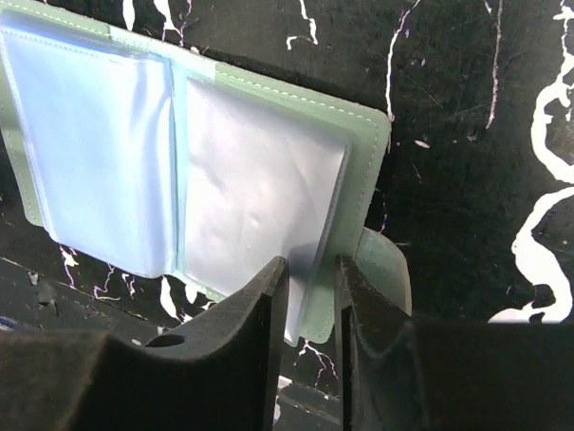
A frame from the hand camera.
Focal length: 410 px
(1) Quick check: how far is point (411, 67) from point (58, 177)? (in millimetres) A rough figure will do.
Solution: In the real scene, point (411, 67) and point (58, 177) are separated by 148 mm, point to point.
(2) When you look at this photo, can you tell me which of the two, point (88, 360) or point (562, 280), is positioned farther away from the camera that took it?
Solution: Depth comparison of point (88, 360) and point (562, 280): the farther is point (562, 280).
(3) Depth check: is point (313, 33) in front of point (58, 177) from the camera's point of view?
Solution: Yes
(4) In this image, which is closer: point (168, 203) or point (527, 71)?
Solution: When point (168, 203) and point (527, 71) are compared by distance to the camera, the closer is point (527, 71).
(5) Now find how far point (168, 203) is from point (562, 280). (in millimetres) A rough figure will do.
Solution: The straight-line distance between point (562, 280) and point (168, 203) is 143 mm.
(6) Give me the range from the camera to point (411, 67). (in millimetres) A rough figure will do.
Solution: The depth at point (411, 67) is 111 mm.
(7) How long would a straight line from point (88, 360) to point (313, 33) be? (in millimetres) A rough figure will do.
Solution: The distance separating point (88, 360) and point (313, 33) is roughly 108 mm.
